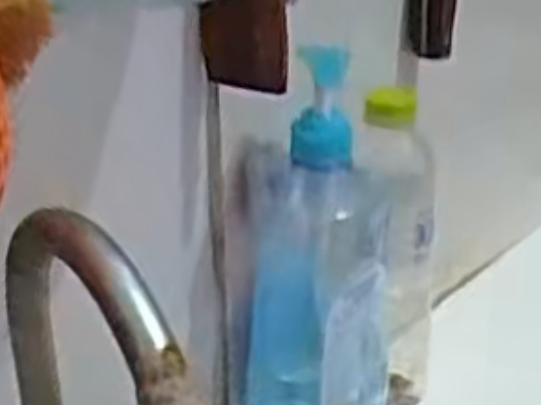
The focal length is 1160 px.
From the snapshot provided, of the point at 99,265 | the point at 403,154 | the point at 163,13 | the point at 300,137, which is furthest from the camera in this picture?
the point at 403,154

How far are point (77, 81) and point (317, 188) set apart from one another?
5.91 inches

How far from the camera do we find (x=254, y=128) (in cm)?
65.3

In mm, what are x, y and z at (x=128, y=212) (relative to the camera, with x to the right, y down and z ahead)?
(-82, 6, 679)

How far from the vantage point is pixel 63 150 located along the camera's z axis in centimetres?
65.7

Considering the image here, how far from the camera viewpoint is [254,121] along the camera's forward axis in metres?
0.65

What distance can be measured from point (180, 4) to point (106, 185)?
12.3 centimetres

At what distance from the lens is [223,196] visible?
68.2 centimetres

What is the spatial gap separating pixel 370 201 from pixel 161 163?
0.413 feet

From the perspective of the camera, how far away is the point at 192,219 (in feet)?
2.25

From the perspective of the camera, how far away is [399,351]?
827mm

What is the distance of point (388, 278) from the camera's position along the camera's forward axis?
0.74 meters

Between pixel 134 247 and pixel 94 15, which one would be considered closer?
pixel 94 15

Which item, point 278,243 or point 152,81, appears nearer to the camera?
point 152,81

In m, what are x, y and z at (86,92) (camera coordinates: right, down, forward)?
(-0.099, -0.059, 0.633)

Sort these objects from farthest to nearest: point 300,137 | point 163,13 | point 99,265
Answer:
point 300,137 > point 163,13 > point 99,265

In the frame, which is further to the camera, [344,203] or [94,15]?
[344,203]

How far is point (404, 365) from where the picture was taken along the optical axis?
2.785ft

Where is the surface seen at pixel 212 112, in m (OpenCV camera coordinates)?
(-0.032, -0.050, 0.647)

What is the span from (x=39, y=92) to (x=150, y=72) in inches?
2.45

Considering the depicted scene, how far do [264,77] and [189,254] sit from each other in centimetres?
13.0

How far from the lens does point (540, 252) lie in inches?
40.91

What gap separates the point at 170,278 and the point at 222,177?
73 mm
